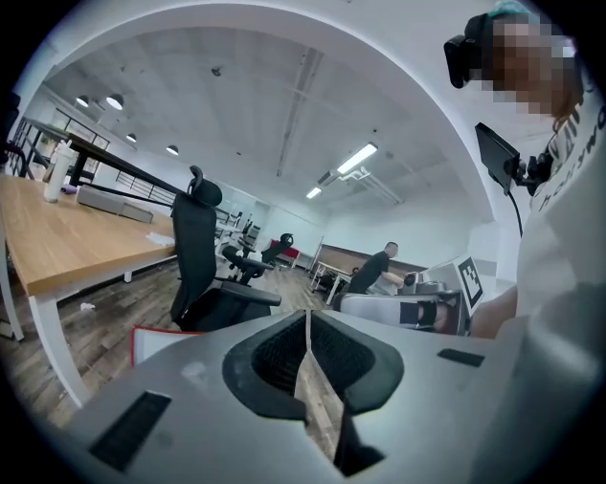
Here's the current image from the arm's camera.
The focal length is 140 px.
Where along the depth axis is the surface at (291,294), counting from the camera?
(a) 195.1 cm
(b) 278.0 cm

b

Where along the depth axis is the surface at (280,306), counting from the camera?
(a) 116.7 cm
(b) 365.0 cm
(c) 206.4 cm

c

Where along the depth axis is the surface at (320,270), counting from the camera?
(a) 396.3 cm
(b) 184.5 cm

a

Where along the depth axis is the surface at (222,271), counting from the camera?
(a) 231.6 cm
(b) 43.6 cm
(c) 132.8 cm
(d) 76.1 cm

a

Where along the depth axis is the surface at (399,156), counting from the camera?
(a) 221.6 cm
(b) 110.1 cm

a

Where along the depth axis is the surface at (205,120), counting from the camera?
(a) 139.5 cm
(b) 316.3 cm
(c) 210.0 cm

b

